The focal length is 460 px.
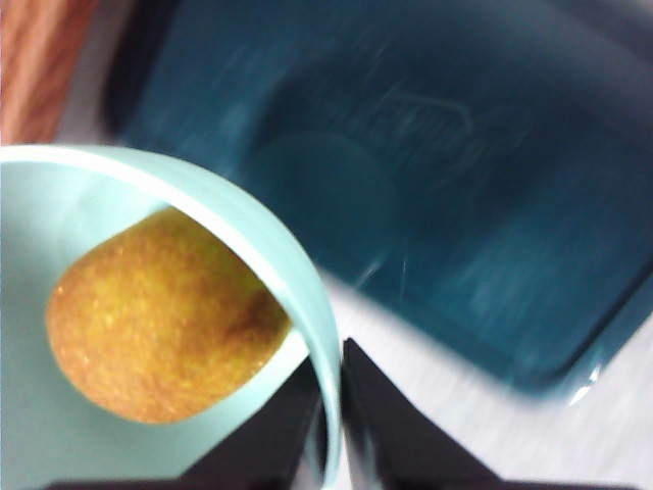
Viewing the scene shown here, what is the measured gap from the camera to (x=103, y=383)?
0.118m

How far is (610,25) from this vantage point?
18.4 cm

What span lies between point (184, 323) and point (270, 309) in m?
0.024

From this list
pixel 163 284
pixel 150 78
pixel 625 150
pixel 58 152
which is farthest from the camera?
pixel 150 78

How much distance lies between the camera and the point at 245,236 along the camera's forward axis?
0.085 metres

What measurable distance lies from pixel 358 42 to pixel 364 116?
3.2 cm

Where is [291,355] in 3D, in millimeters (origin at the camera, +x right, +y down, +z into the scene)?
(-14, 36, 147)

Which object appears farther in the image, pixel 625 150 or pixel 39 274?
pixel 625 150

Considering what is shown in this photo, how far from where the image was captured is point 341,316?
0.236 m

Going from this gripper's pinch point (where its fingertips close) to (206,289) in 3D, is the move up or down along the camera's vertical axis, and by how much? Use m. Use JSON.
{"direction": "up", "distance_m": 0.018}

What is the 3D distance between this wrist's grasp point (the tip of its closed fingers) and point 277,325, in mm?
20

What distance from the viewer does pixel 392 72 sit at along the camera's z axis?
0.665 feet

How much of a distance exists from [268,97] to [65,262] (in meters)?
0.116

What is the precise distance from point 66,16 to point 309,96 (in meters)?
0.099

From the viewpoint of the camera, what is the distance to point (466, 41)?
0.195 metres

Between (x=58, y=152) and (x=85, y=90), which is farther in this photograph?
(x=85, y=90)

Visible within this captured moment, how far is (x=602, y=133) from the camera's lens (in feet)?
0.636

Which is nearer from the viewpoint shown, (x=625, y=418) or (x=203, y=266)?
(x=203, y=266)

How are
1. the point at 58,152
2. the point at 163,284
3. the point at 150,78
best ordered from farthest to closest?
the point at 150,78, the point at 163,284, the point at 58,152

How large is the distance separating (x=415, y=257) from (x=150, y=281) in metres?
0.134

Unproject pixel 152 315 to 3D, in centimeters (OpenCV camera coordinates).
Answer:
(-4.5, 1.8, 11.5)

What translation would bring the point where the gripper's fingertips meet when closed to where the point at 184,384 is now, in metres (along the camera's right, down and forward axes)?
(-0.040, 0.007, -0.004)

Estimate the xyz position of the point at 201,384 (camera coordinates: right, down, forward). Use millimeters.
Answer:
(-35, 37, 120)

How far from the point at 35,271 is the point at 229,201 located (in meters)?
0.076

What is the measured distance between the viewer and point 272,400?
89mm

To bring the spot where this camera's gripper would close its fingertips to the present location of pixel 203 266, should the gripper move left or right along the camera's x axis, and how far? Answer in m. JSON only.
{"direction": "left", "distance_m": 0.035}

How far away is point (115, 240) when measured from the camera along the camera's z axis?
0.124 m
